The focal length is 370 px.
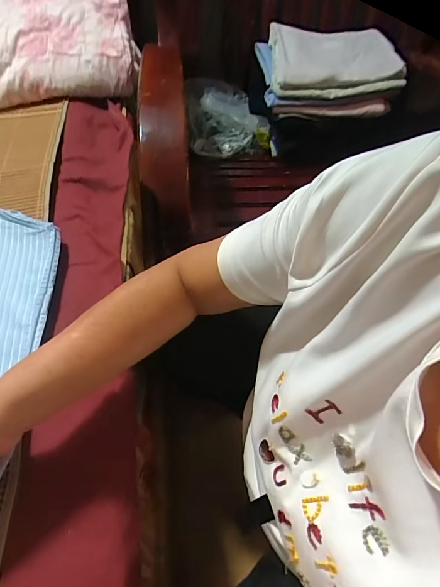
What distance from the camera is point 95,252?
55.0 cm

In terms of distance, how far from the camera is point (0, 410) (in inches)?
12.65

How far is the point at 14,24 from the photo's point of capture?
2.312 ft

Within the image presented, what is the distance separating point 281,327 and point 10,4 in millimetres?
872

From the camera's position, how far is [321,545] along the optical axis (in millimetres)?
268

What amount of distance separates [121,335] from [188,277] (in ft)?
0.297

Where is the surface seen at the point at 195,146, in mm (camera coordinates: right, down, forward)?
(-57, -348, 884)

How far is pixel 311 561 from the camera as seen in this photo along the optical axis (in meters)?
0.273

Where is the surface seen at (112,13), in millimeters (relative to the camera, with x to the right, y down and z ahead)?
(-213, -557, 741)

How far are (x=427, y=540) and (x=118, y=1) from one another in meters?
0.975

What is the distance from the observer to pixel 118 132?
0.669 metres

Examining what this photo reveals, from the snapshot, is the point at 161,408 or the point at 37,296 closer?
the point at 37,296

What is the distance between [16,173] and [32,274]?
0.651 ft

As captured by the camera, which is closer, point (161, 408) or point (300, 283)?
point (300, 283)

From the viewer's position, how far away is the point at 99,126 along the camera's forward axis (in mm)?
687

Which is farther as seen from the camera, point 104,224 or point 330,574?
point 104,224

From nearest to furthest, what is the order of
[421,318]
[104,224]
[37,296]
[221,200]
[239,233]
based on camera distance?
[421,318] → [239,233] → [37,296] → [104,224] → [221,200]

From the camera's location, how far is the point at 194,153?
883 mm

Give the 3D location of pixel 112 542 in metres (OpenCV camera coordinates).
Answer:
(-0.105, 0.244, 0.366)

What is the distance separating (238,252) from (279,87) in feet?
1.981

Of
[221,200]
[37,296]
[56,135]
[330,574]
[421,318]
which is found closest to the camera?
[421,318]

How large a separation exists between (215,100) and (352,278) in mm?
752

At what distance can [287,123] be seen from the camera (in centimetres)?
83.6
